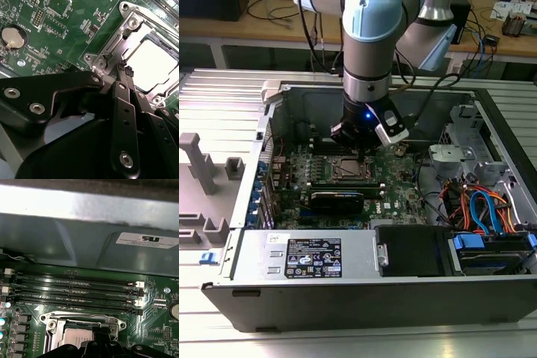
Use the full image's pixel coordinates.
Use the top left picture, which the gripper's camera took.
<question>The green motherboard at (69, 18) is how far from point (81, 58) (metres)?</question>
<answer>0.038 metres</answer>
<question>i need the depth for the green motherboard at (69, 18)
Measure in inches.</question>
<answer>5.9 inches</answer>
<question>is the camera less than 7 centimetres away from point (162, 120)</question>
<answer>nope</answer>
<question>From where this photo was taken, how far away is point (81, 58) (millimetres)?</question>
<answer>170 millimetres</answer>
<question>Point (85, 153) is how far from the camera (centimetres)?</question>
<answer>6.9 centimetres</answer>
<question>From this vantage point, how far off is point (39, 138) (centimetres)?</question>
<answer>7.5 centimetres</answer>
